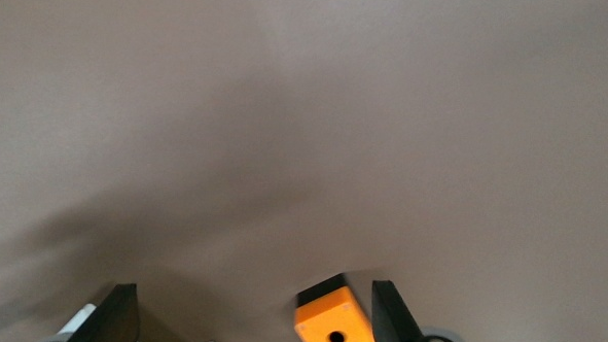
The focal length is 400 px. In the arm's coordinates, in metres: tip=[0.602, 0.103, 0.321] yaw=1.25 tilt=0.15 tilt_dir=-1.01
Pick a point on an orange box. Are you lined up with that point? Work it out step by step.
Orange box: at (334, 336)
Spot straight below the gripper: (294, 130)
Error right in the picture ~ 0.050 m
Error up in the picture ~ -0.250 m
Picture right, in the arm's axes = (cos(yaw), sin(yaw)) = (cos(1.25), sin(1.25)) = (0.315, 0.949)
Picture up, in the arm's axes = (-sin(yaw), cos(yaw)) = (-0.949, 0.315)
Move = error right * picture right + error up * picture up = 0.050 * (0.315, 0.949) + (-0.250) * (-0.949, 0.315) = (0.253, -0.031) m
Target = tip + move = (0.602, 0.103) + (0.253, -0.031) = (0.855, 0.072) m
Length of the move = sqrt(0.253**2 + (-0.031)**2) = 0.255 m
Lined up (within 0.02 m)? 0.255 >= 0.02, so no
